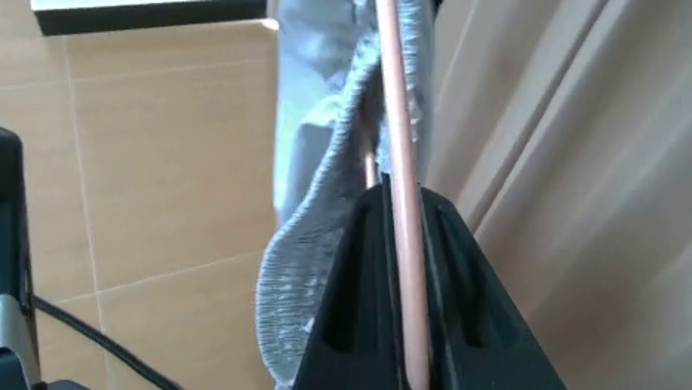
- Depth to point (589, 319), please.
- 78.4 centimetres.
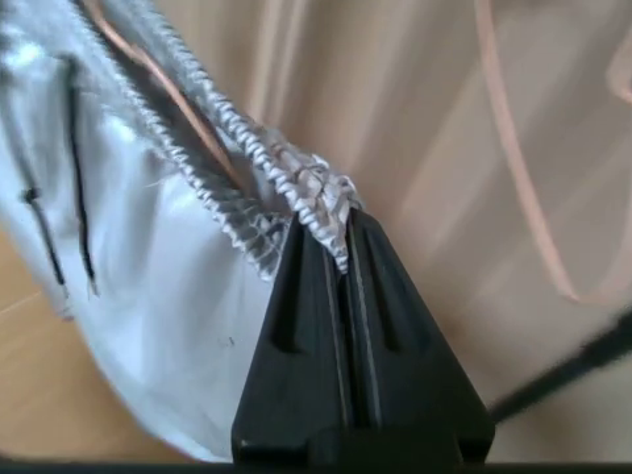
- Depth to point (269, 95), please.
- 73.9 centimetres.
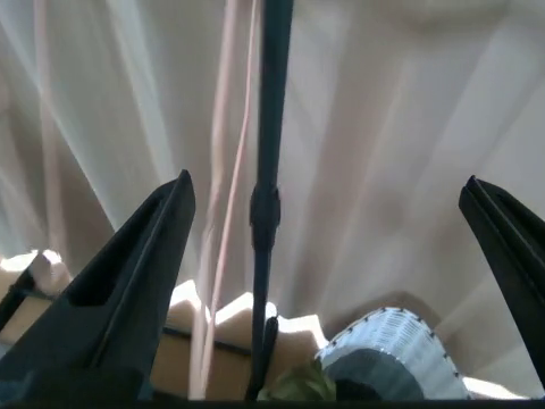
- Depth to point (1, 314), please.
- 102.8 centimetres.
